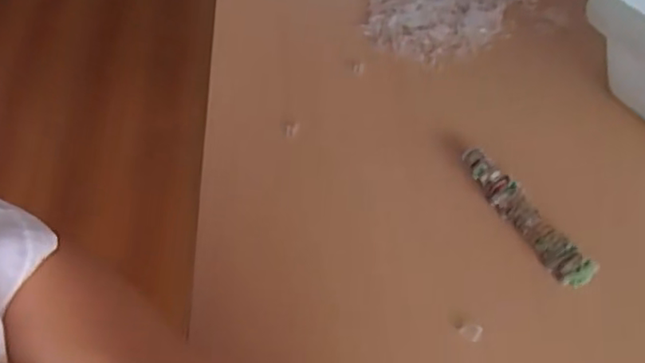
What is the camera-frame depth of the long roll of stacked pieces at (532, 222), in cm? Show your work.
Edge pixels: (461, 156), (587, 283)
Actual span across the line of sight ~ 10.9 cm
Apparent span = sqrt((587 - 461)**2 + (283 - 156)**2) = 179 px
Focal length ~ 590 px
Distance = focal length * actual span / apparent span = 590 * 10.9 / 179 = 35.9 cm
